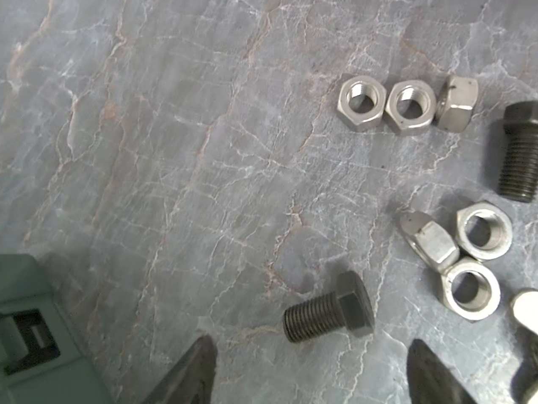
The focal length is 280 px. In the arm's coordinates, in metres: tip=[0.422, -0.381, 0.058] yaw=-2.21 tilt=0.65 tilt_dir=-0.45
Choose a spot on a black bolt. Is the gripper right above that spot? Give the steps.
Black bolt: pixel (536, 122)
Going straight down, the gripper lands at: (318, 322)
Gap right in the picture ≈ 0.093 m
Gap up in the picture ≈ 0.078 m
Picture right, in the arm's axes = (cos(yaw), sin(yaw)) = (cos(-2.21), sin(-2.21)) = (-0.597, -0.803)
Picture up, in the arm's axes = (-sin(yaw), cos(yaw)) = (0.803, -0.597)
Move = gap right × picture right + gap up × picture up = 0.093 × (-0.597, -0.803) + 0.078 × (0.803, -0.597) = (0.007, -0.121) m
Target = tip + move = (0.422, -0.381) + (0.007, -0.121) = (0.429, -0.502) m
Length of the move = √(0.007² + (-0.121)²) = 0.121 m
Lined up (within 0.02 m)? 0.121 ≥ 0.02, so no
